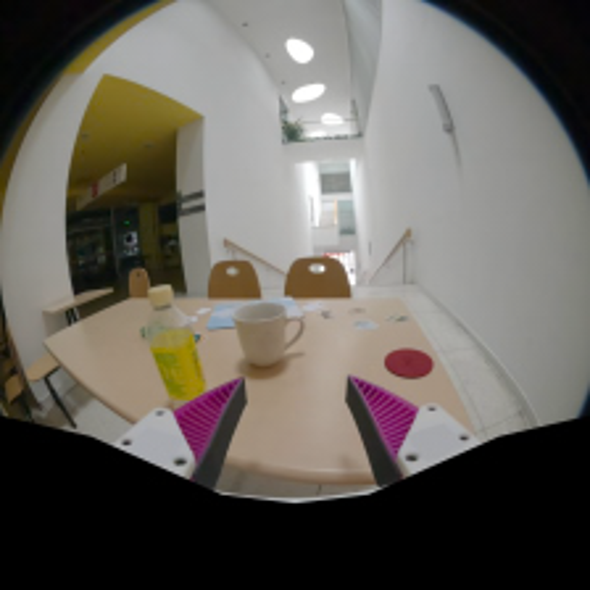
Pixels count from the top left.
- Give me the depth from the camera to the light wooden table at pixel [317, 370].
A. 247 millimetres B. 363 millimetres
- B. 363 millimetres
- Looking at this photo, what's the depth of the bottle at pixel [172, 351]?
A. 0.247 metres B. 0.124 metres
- A. 0.247 metres
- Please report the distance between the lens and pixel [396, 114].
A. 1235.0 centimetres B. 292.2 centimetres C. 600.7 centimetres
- B. 292.2 centimetres
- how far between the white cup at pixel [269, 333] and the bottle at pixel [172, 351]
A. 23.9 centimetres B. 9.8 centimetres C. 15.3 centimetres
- C. 15.3 centimetres
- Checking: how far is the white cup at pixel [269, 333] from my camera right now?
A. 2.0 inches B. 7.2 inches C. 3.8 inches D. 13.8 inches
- D. 13.8 inches
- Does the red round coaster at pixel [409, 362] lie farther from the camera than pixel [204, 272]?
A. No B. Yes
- A. No
